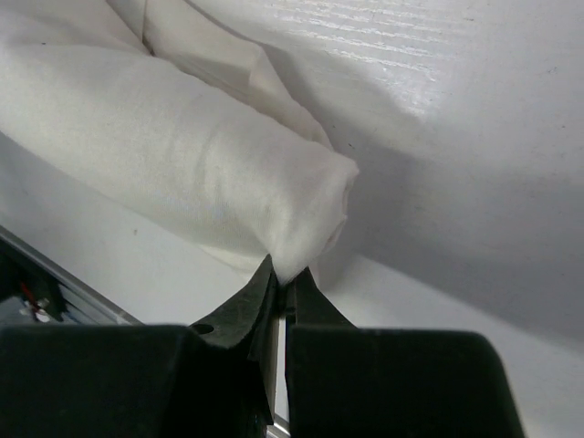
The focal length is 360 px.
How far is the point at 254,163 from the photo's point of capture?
0.13 metres

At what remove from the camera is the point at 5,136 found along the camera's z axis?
0.30 metres

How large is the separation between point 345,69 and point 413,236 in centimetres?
6.9

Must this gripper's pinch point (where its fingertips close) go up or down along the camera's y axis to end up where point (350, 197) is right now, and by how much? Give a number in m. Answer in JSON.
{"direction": "up", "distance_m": 0.027}

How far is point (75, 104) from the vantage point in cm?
14.0

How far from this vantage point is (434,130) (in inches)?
4.77

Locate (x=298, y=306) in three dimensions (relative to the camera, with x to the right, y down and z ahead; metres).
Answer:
(0.000, 0.022, 0.089)

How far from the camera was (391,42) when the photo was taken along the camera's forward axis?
0.12 metres

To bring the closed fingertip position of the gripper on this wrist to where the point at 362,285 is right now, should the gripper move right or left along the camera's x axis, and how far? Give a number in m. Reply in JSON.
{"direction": "right", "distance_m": 0.035}

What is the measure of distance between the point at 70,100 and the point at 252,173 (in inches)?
3.19

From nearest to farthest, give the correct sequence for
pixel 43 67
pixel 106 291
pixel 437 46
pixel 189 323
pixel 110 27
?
pixel 437 46, pixel 43 67, pixel 110 27, pixel 189 323, pixel 106 291

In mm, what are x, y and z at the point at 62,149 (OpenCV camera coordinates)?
(-99, -28, 148)

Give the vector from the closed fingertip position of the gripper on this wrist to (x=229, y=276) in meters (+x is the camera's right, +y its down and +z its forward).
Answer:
(-0.038, 0.018, 0.072)

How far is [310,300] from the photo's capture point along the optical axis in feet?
0.31

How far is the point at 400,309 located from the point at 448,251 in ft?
0.13

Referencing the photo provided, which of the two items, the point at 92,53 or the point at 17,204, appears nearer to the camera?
the point at 92,53

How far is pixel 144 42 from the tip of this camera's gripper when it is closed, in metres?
0.12

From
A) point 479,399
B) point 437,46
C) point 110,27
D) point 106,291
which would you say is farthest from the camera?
point 106,291

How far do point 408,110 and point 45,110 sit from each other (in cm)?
14.2

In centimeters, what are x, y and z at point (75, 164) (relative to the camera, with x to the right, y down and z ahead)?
(-9.5, -2.2, 15.0)

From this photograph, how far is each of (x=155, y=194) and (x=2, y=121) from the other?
0.08 metres

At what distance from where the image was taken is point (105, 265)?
31.4cm

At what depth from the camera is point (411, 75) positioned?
11.8cm

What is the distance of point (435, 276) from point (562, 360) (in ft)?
0.18

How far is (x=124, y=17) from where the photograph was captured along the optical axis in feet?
0.54

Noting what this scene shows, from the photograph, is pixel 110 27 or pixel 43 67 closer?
pixel 43 67
